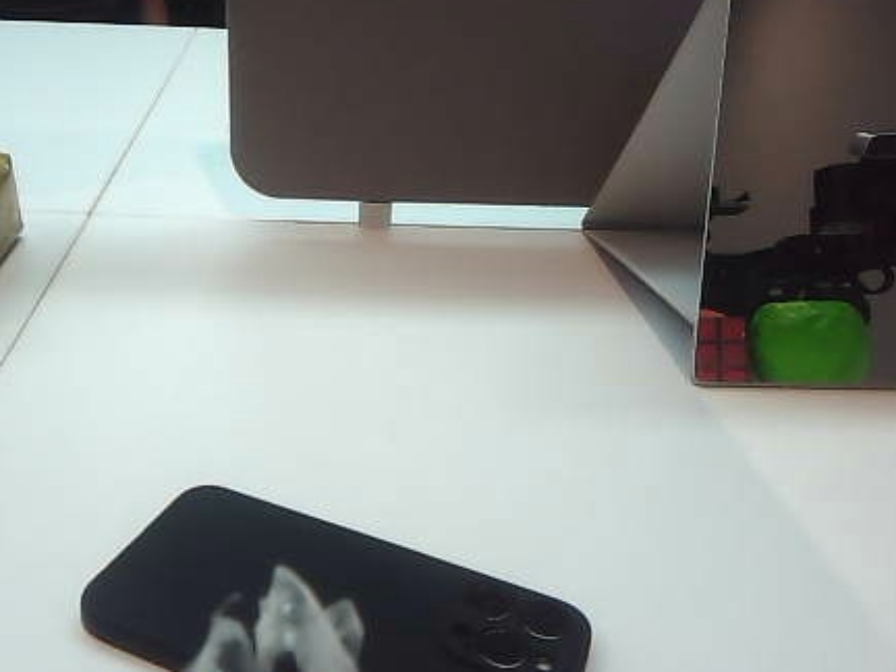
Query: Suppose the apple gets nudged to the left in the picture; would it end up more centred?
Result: Yes.
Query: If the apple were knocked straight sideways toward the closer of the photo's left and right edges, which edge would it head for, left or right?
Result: Right.
